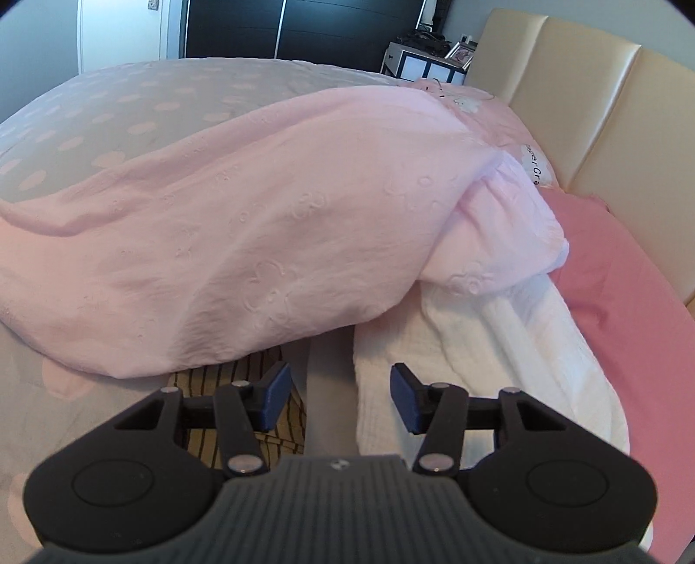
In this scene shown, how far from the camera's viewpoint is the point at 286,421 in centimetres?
21.1

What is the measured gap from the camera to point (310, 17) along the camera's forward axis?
1.55m

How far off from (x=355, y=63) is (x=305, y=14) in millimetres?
507

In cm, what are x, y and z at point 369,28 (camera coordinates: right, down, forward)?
(16.1, -175.1, 162.0)

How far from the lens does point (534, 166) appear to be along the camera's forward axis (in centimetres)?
69.9

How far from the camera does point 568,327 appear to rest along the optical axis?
0.20 metres

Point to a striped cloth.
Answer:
(226, 377)

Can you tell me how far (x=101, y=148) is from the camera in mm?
449

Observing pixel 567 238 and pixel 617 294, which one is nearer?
pixel 617 294

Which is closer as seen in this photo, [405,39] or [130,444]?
[130,444]

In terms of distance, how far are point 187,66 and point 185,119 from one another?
653 millimetres

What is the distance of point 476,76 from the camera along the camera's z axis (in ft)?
3.72

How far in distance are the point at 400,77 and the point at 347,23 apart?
82.9 centimetres

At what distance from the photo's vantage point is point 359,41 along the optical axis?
1.69 m

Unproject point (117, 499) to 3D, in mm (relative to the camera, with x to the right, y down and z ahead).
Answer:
(-40, 37, 39)

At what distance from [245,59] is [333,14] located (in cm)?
103.4

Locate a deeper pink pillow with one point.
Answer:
[630,303]

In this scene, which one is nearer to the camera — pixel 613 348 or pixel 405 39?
pixel 613 348

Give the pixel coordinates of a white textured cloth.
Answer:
(478, 347)

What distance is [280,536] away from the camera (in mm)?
39

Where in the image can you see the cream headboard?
(608, 108)
